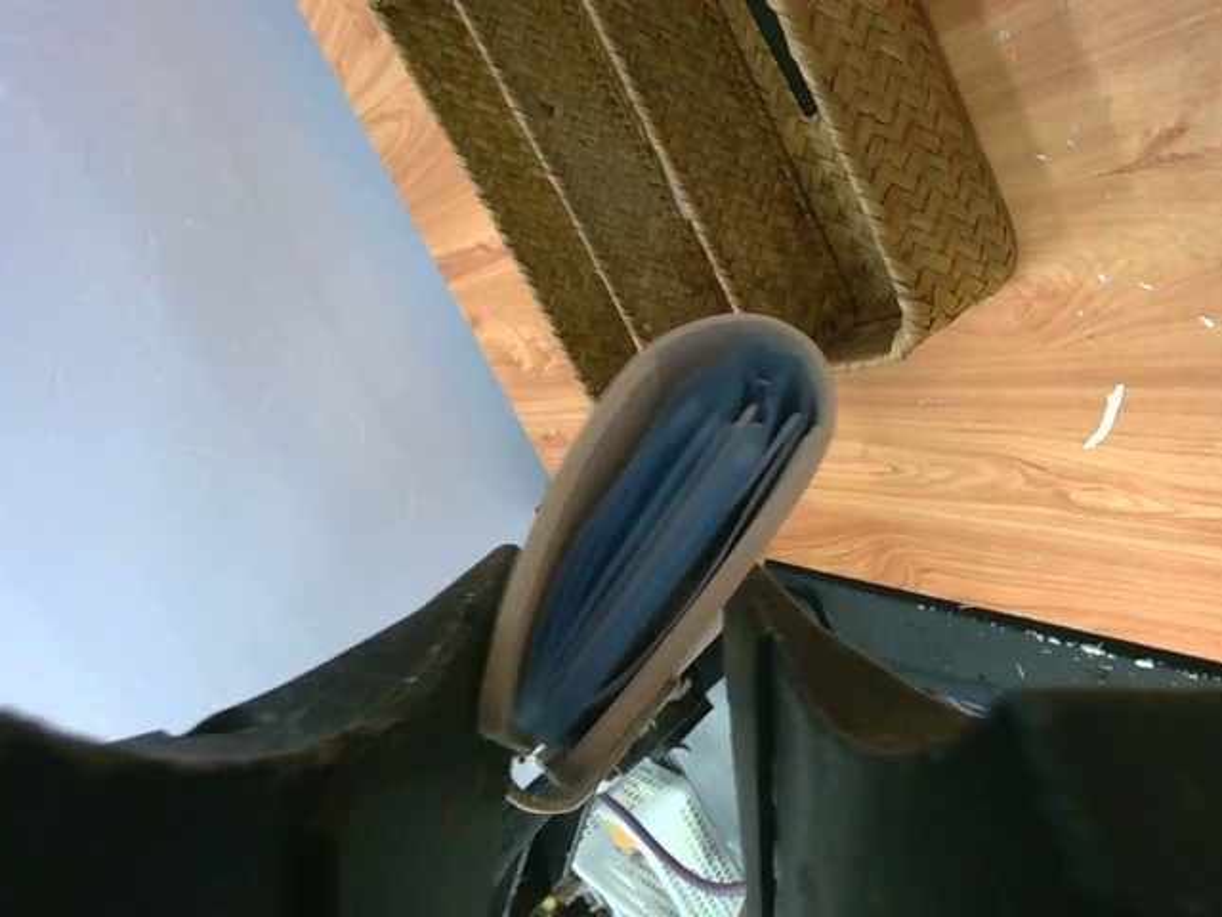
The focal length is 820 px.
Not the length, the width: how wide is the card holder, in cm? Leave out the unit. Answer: 3.0
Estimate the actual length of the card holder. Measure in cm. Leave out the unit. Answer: 7.1
